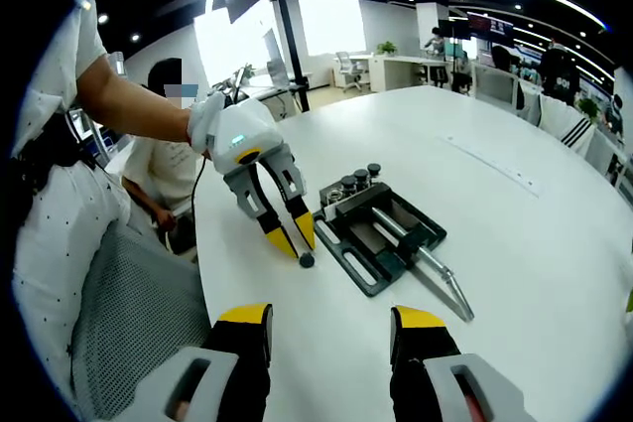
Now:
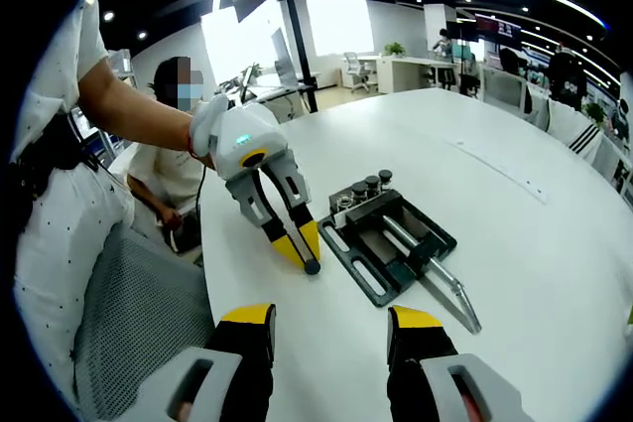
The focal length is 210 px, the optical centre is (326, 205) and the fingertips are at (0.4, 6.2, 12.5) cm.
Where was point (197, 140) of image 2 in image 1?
[196, 137]
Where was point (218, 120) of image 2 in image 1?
[215, 118]
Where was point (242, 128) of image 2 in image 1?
[238, 126]
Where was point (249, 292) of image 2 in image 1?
[244, 286]
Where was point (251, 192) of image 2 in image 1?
[247, 186]
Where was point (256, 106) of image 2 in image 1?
[252, 103]
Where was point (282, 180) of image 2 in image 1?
[279, 173]
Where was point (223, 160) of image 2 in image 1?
[220, 158]
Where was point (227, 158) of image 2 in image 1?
[223, 157]
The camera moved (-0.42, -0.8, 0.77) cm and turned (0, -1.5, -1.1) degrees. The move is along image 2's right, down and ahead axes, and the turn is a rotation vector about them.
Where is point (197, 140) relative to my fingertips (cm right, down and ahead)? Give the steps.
Match in image 1: (196, 137)
Lens distortion: too large to triangulate
Estimated depth ≈ 15.8 cm
Right of the camera ≈ -11.6 cm
Down from the camera ≈ -5.9 cm
Offset = (right, down, depth) - fingertips = (-11.6, -5.9, 15.8) - (0.4, 6.2, 12.5) = (-12.0, -12.1, 3.3) cm
Would the fingertips close on that exact spot? no
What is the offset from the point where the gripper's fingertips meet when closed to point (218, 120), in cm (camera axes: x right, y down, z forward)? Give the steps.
Match in image 1: (215, 118)
Lens distortion: too large to triangulate
Estimated depth ≈ 16.2 cm
Right of the camera ≈ -9.7 cm
Down from the camera ≈ -7.8 cm
Offset = (right, down, depth) - fingertips = (-9.7, -7.8, 16.2) - (0.4, 6.2, 12.5) = (-10.1, -14.0, 3.7) cm
Would the fingertips close on that exact spot? no
